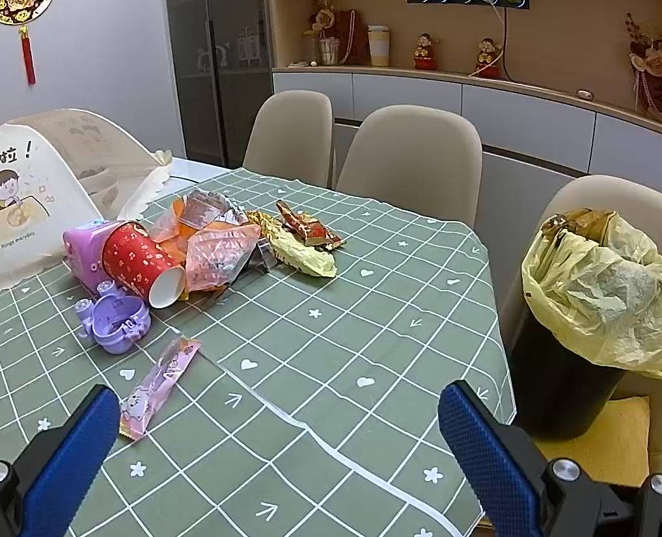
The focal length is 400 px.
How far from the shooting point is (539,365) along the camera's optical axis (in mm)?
484

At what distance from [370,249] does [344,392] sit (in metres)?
0.258

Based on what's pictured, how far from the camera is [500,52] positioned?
116.3 centimetres

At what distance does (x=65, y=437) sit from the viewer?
0.071 m

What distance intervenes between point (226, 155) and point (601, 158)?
173.2cm

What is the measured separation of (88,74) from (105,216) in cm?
163.7

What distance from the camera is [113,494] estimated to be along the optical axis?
0.227 m

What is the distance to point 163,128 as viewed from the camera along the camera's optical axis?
2094 mm

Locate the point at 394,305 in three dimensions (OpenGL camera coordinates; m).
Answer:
(0.071, -0.041, -0.437)

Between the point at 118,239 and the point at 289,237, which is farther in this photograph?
the point at 289,237

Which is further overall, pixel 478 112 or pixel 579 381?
pixel 478 112

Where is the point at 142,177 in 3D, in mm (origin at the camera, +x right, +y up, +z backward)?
(-399, 200, -777)

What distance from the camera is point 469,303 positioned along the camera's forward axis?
43.8 centimetres

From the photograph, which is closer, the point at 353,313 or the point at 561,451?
the point at 353,313

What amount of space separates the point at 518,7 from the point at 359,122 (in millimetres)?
751

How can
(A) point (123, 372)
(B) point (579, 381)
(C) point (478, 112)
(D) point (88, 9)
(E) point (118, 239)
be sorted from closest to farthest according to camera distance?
(A) point (123, 372) < (E) point (118, 239) < (B) point (579, 381) < (C) point (478, 112) < (D) point (88, 9)

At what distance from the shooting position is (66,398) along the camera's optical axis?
300 mm

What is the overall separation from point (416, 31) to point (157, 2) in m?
1.478

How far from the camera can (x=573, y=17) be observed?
3.099ft

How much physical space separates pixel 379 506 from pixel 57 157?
0.655 m

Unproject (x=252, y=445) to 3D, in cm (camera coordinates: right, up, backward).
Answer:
(-5.7, -13.5, -28.0)

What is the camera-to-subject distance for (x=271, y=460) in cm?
26.8

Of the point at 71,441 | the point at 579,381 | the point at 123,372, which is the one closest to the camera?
the point at 71,441
